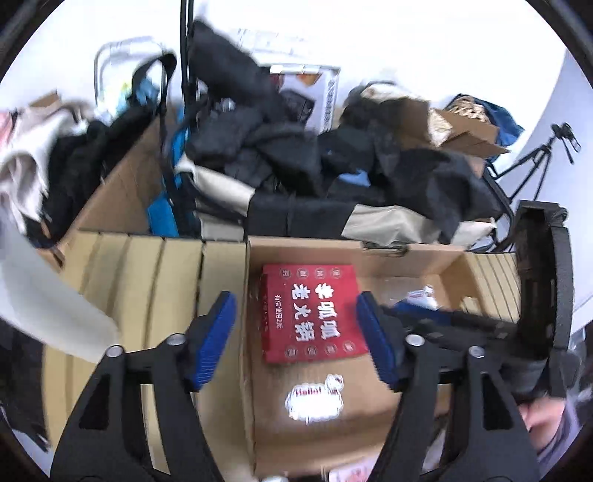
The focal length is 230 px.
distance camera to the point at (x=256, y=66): 39.7 centimeters.
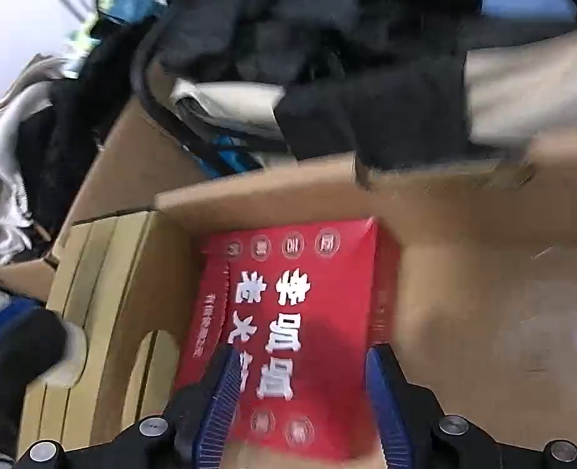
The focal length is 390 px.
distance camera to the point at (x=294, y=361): 16.0 centimeters.
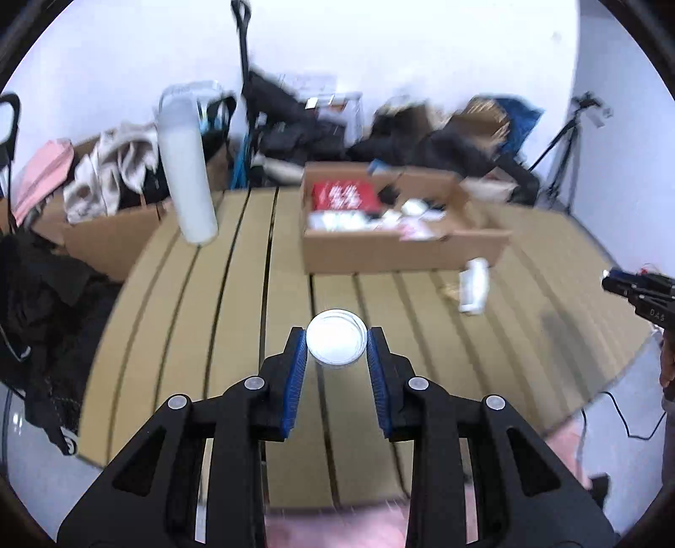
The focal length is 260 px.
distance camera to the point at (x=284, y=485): 16.0 centimeters.
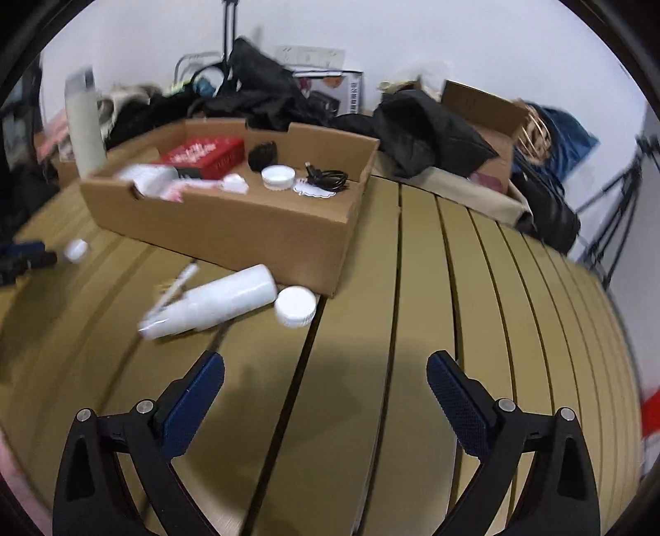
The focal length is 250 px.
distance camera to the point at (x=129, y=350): 13.7 centimeters.
